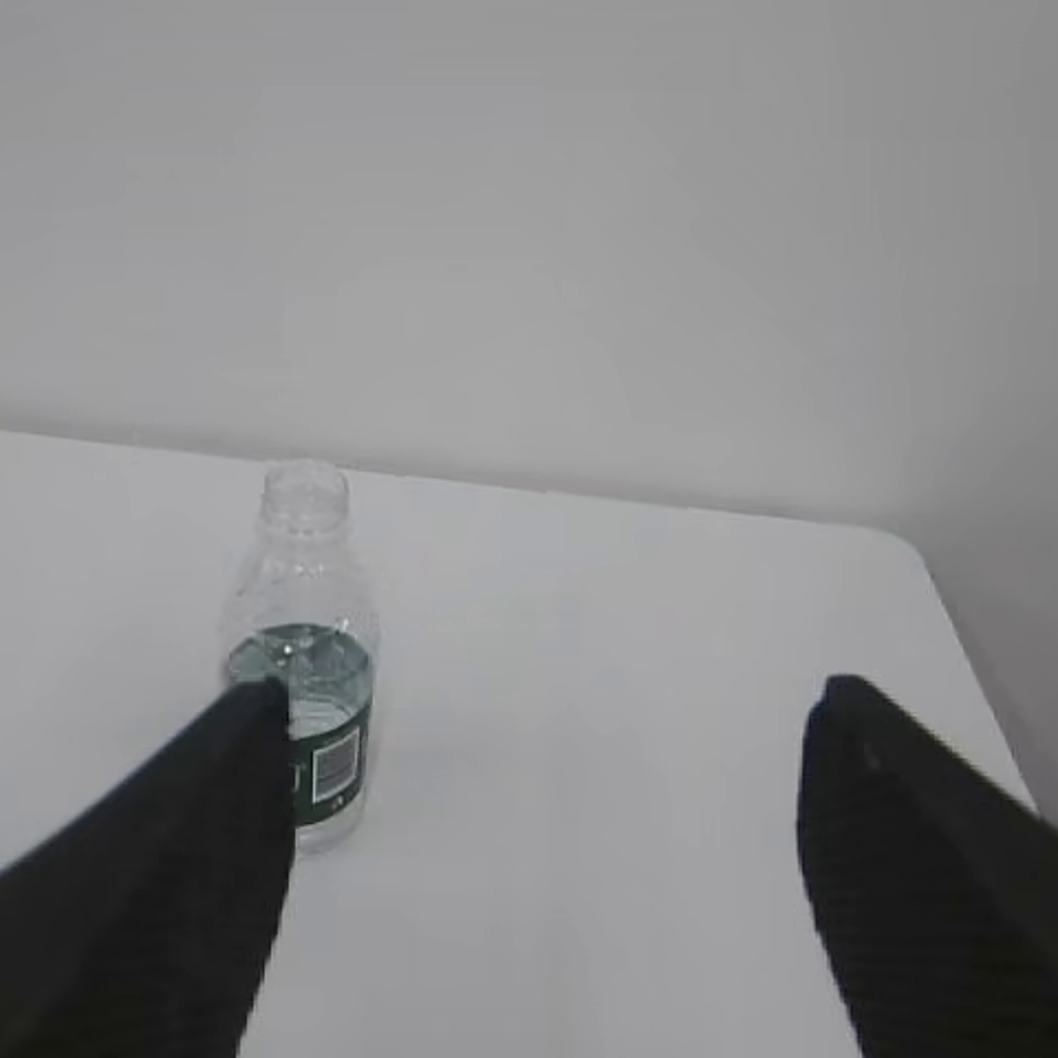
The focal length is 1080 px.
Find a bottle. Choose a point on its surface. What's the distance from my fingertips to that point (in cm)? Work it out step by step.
Where the fingertips would meet: at (541, 716), depth ≈ 12.1 cm
Bottle: at (298, 616), depth ≈ 38.9 cm
Forward = object depth − fingertip depth = 38.9 − 12.1 = 26.8 cm
Right of the fingertips ≈ -9.0 cm
Down from the fingertips ≈ 2.0 cm
Distance = √(forward² + right² + down²) = √(26.8² + (-9.0)² + 2.0²) = 28.3 cm
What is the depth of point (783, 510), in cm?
75.3
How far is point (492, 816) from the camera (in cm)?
48.8
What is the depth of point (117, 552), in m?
0.595
